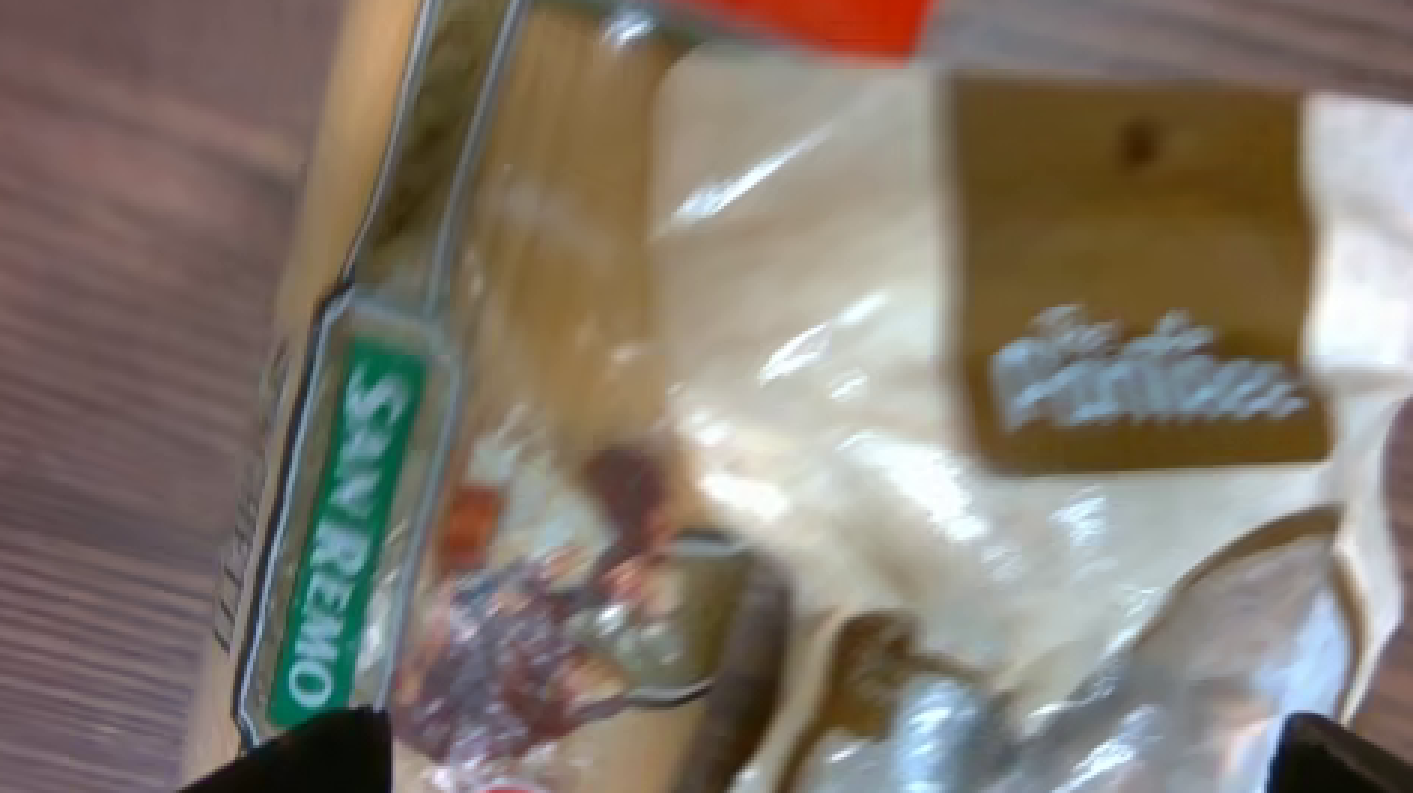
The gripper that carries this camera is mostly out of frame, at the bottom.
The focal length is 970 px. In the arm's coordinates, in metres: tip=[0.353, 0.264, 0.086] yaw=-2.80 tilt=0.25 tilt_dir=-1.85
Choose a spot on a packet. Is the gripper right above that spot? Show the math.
Packet: pixel (490, 579)
Where the gripper would land: (767, 549)
Error right in the picture ≈ -0.042 m
Error up in the picture ≈ -0.003 m
Picture right, in the arm's axes = (cos(yaw), sin(yaw)) = (cos(-2.80), sin(-2.80)) = (-0.942, -0.335)
Picture up, in the arm's axes = (-sin(yaw), cos(yaw)) = (0.335, -0.942)
Move = error right × picture right + error up × picture up = -0.042 × (-0.942, -0.335) + (-0.003) × (0.335, -0.942) = (0.039, 0.017) m
New position = tip + move = (0.353, 0.264) + (0.039, 0.017) = (0.392, 0.281) m
Length of the move = √(0.039² + 0.017²) = 0.043 m
Lined up (within 0.02 m)? 0.043 ≥ 0.02, so no
